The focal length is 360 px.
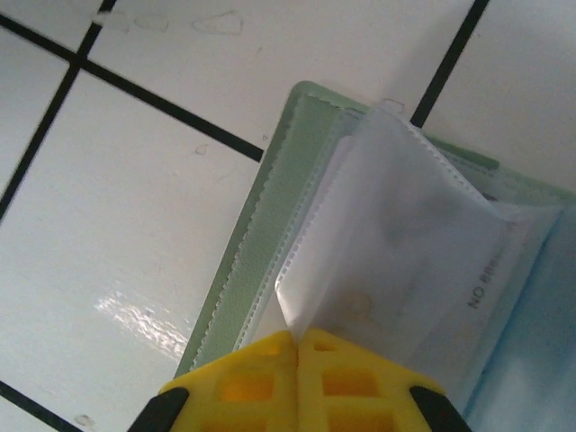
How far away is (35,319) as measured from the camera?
108 mm

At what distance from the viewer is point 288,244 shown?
10.0 centimetres

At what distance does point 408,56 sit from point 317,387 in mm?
90

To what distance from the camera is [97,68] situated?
0.11 meters

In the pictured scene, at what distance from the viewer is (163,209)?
0.345 ft

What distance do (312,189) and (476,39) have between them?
63 mm

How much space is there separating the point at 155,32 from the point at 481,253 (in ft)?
0.37

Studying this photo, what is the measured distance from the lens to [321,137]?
10.2 centimetres

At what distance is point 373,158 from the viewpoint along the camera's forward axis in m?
0.09

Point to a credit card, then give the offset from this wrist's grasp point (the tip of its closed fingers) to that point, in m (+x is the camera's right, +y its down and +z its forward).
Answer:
(481, 287), offset (0.049, -0.016, 0.001)

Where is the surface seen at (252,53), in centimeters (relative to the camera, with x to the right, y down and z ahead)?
(-1.0, -4.9, 10.4)

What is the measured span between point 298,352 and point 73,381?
0.248 ft

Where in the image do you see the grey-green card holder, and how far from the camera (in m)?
[256,225], 0.102 m

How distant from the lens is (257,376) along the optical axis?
71mm

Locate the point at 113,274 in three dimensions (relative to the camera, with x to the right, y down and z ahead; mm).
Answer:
(-52, 17, 106)

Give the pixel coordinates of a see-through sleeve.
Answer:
(405, 244)

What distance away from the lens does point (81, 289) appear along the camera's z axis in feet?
0.35
